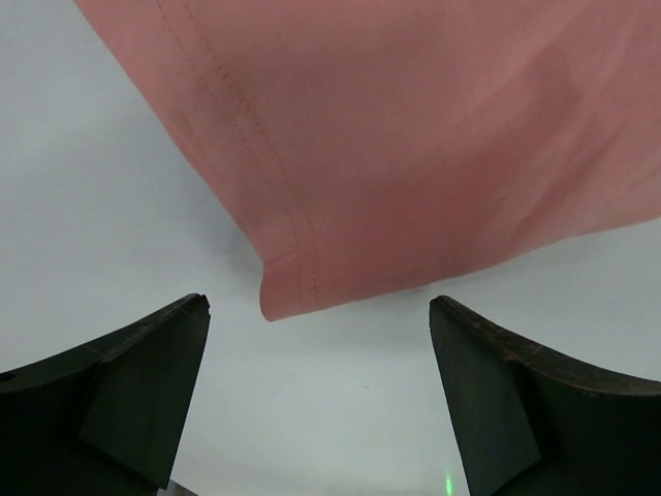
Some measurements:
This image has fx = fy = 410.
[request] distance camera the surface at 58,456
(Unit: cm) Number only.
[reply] 6.9
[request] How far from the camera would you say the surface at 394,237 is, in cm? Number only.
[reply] 14.0
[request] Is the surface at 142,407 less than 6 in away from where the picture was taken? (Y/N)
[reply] Y
